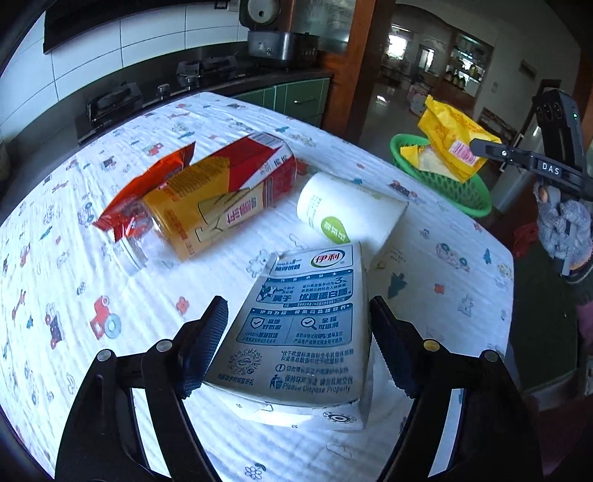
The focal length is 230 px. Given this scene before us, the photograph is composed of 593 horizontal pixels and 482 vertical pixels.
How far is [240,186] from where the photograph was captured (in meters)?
0.173

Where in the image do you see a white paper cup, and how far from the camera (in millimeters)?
(348, 215), 170 millimeters

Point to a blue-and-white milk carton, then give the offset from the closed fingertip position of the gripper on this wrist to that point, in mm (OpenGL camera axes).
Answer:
[308, 334], offset (4, -5, 40)

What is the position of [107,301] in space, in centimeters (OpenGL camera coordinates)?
(-17.2, -5.6, -14.6)

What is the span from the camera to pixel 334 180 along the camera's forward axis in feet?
0.624

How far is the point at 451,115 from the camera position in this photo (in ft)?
0.536

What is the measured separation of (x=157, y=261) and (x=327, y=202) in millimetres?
160

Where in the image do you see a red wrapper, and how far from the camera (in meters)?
[139,186], 0.145 meters

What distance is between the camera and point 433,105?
0.537 feet

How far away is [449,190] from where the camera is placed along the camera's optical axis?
506mm

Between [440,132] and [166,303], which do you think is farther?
[440,132]

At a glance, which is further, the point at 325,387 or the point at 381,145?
the point at 381,145

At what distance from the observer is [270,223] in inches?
8.81

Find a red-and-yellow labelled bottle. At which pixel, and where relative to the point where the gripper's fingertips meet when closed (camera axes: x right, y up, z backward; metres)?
[222,197], offset (-0.057, 0.067, -0.034)

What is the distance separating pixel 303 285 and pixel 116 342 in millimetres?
163

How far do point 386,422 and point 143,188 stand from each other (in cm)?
25.8

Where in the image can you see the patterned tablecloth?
(74, 297)

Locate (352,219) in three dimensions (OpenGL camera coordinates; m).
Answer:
(0.040, 0.015, -0.168)

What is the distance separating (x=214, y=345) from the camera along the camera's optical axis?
89mm

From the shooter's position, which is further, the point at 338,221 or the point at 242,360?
the point at 338,221

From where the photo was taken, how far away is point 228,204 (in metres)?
0.168

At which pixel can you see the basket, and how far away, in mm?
(445, 185), 513 mm

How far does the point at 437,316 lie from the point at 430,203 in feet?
0.556
